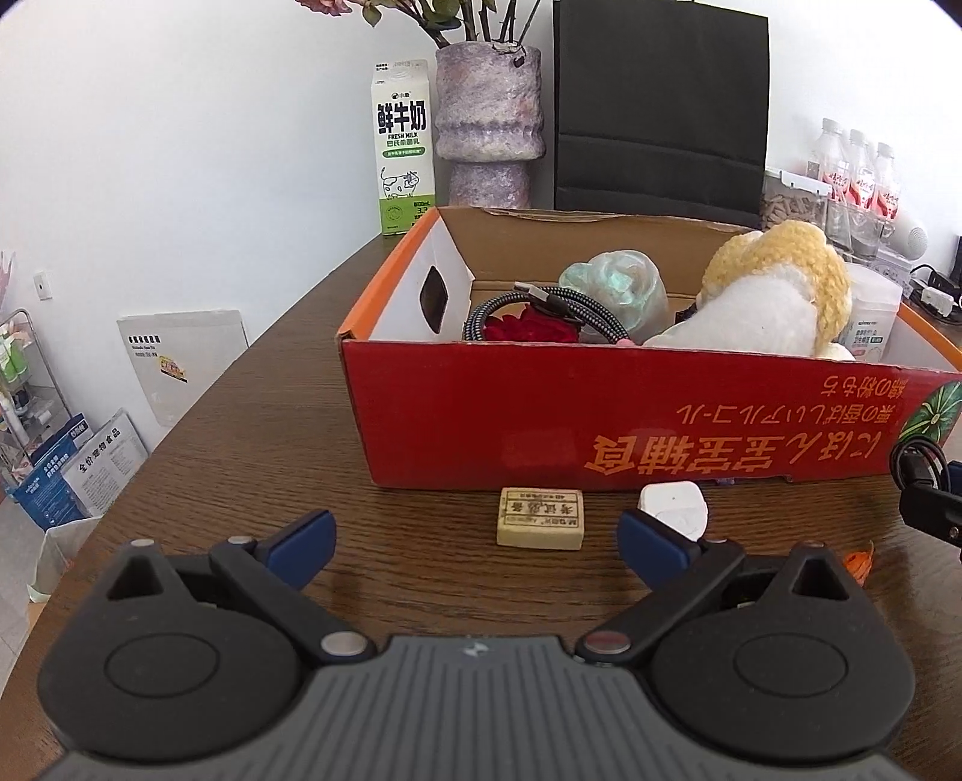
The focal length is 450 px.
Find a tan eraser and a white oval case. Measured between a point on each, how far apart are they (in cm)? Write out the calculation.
Tan eraser: at (542, 526), depth ≈ 15.3 cm
White oval case: at (674, 508), depth ≈ 15.3 cm
Difference across the image ≈ 5.1 cm
Depth difference = 15.3 - 15.3 = 0.0 cm
Total distance = sqrt(difference across the image^2 + depth difference^2) = sqrt(5.1^2 + 0.0^2) = 5.1 cm
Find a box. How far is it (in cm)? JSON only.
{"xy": [602, 421], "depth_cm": 15.2}
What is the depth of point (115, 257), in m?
0.724
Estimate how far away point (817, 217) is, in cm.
41.6
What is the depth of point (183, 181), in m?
0.618
